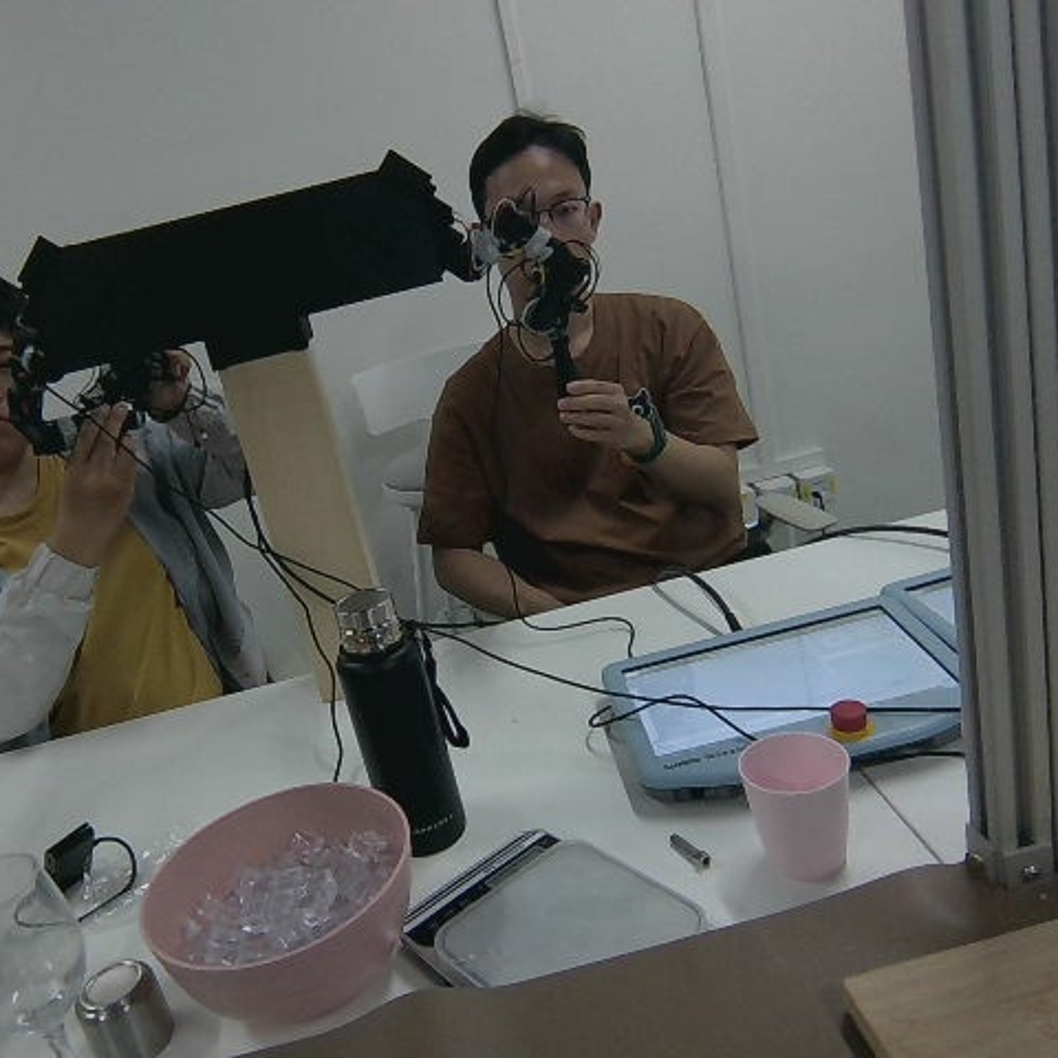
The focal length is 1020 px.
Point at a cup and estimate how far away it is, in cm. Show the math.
Position in the image: (792, 770)
Edges: (794, 732), (794, 878)
Size in pixels = 878 - 732 = 146 px
Physical size: about 10.3 cm
Depth = focal length * physical size / size in pixels = 1020 * 10.3 / 146 = 72.0 cm
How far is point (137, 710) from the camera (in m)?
1.428
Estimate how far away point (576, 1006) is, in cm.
54.4
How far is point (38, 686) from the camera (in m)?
1.169
